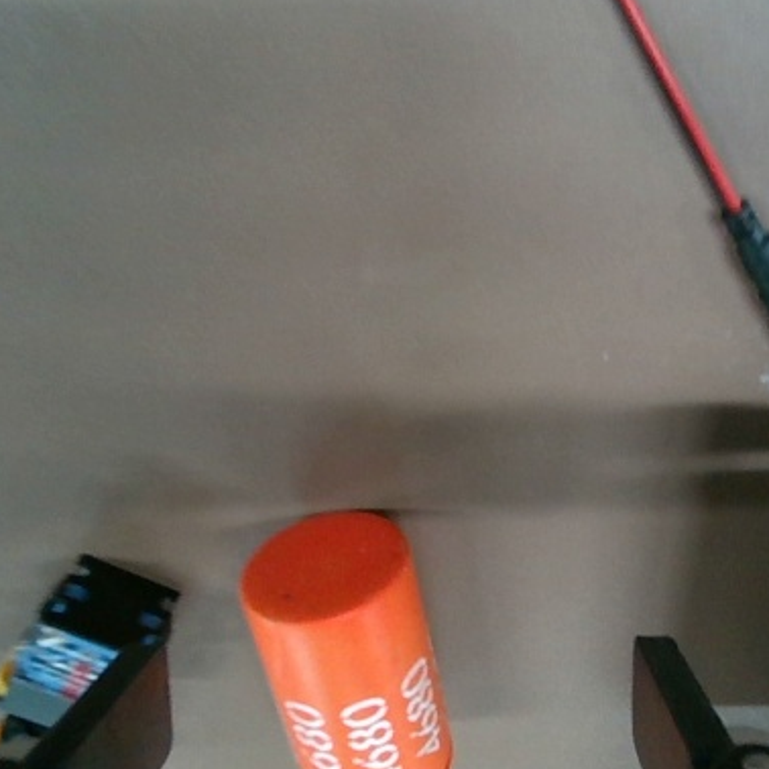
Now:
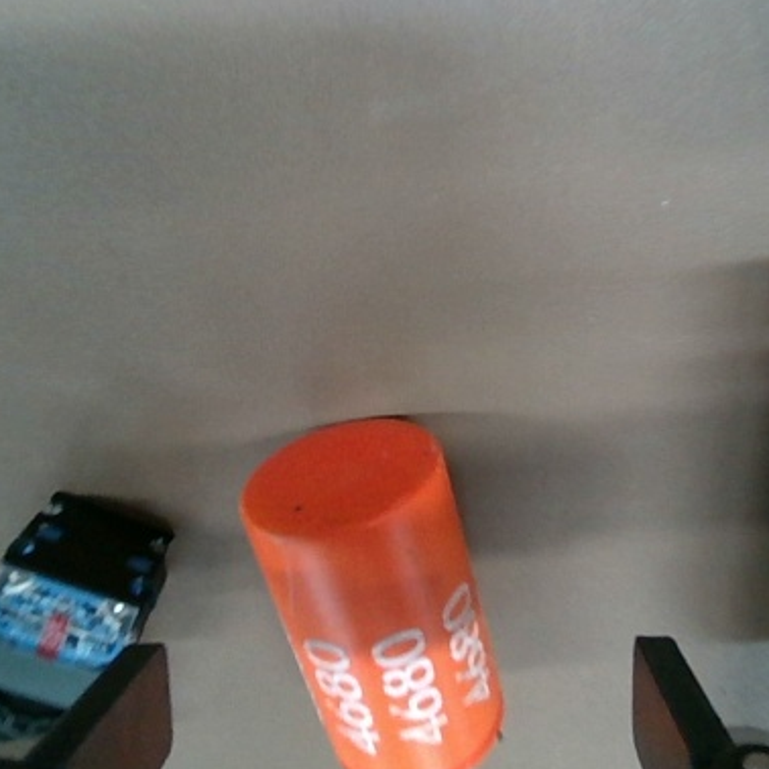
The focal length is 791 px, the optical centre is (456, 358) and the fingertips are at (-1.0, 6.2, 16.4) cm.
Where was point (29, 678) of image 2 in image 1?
[54, 713]
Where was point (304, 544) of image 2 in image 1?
[290, 626]
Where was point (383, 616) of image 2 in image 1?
[352, 687]
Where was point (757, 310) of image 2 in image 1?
[681, 442]
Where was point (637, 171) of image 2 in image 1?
[584, 332]
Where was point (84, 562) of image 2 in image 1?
[105, 621]
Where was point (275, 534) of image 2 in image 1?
[267, 617]
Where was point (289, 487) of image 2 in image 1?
[281, 576]
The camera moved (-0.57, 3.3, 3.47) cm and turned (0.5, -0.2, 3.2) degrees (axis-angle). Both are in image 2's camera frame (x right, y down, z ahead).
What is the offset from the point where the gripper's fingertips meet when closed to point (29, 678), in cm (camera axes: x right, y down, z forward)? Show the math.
In image 1: (54, 713)
Lens distortion: small
Corrected for the turn = (54, 713) rotated by (-0.5, 0.2, -3.2) degrees = (76, 743)
Disparity in y = 743 - 678 = 65 px
Pixels from centre = 743 - 358 = 385 px
Depth = (focal length * move down - pixels from centre * move ahead) / disparity = (791 * 3.3 - 385 * 3.47) / 65 = (2610.3 - 1335.95) / 65 = 1274.35 / 65 = 19.6 cm
Right of the camera = (x - centre x) * depth / focal length = (29 - 456) * 19.6 / 791 = -10.6 cm
Down from the camera = (y - centre y) * depth / focal length = (678 - 358) * 19.6 / 791 = 7.9 cm
Offset = (right, down, depth) - fingertips = (-10.6, 7.9, 19.6) - (-1.0, 6.2, 16.4) = (-9.6, 1.7, 3.2) cm
Between the fingers? no
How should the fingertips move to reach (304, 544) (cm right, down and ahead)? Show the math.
In image 1: (290, 626)
Lens distortion: small
Corrected for the turn = (290, 626) rotated by (-0.5, 0.2, -3.2) degrees = (308, 642)
Disparity in y = 642 - 544 = 98 px
Pixels from centre = 642 - 358 = 284 px
Depth = (focal length * move down - pixels from centre * move ahead) / disparity = (791 * 3.3 - 284 * 3.47) / 98 = (2610.3 - 985.48) / 98 = 1624.82 / 98 = 16.6 cm
Right of the camera = (x - centre x) * depth / focal length = (304 - 456) * 16.6 / 791 = -3.2 cm
Down from the camera = (y - centre y) * depth / focal length = (544 - 358) * 16.6 / 791 = 3.9 cm
Offset = (right, down, depth) - fingertips = (-3.2, 3.9, 16.6) - (-1.0, 6.2, 16.4) = (-2.2, -2.3, 0.2) cm
Between the fingers? no
